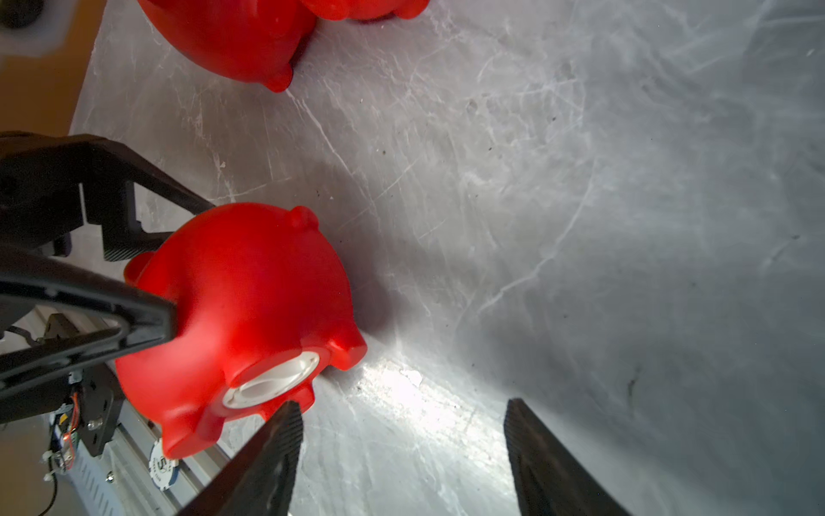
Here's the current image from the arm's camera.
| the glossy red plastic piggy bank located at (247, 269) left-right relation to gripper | Left |
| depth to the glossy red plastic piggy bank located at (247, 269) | 12.3 cm |
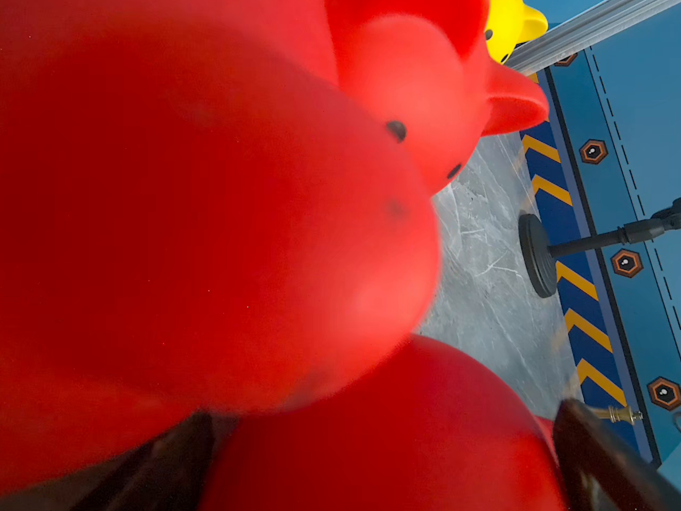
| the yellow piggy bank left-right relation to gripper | Right |
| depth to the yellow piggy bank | 27.0 cm |
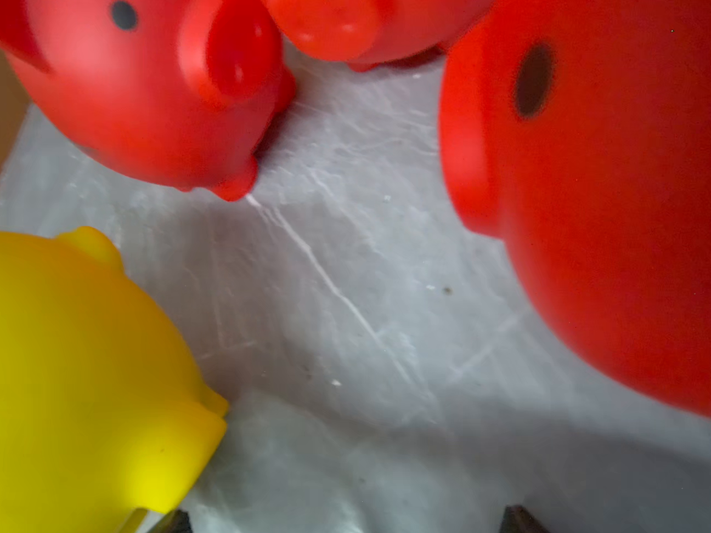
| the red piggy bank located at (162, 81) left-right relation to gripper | Left |
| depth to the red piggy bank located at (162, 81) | 12.5 cm |
